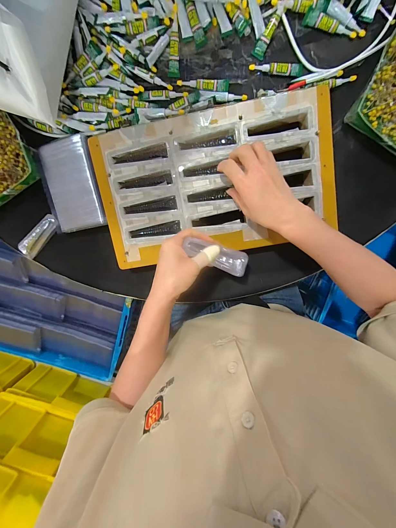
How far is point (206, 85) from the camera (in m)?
0.36
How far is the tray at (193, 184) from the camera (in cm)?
37.4
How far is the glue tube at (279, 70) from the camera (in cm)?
35.4
